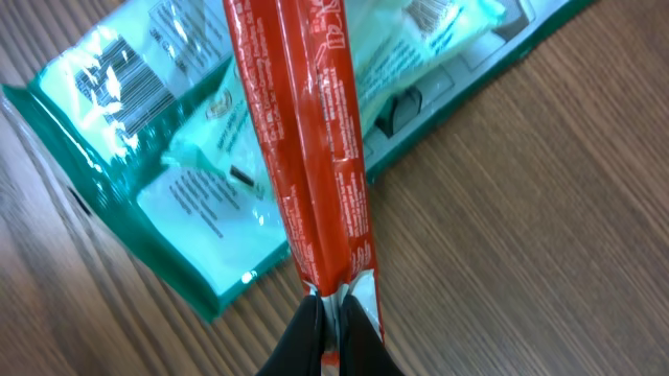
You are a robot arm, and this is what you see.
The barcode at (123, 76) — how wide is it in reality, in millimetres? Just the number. 34
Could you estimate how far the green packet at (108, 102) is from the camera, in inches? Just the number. 6.0
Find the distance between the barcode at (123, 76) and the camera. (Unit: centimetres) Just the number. 15.0
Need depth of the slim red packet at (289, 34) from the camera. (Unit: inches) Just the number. 3.1
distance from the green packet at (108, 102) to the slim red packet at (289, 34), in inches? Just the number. 4.6
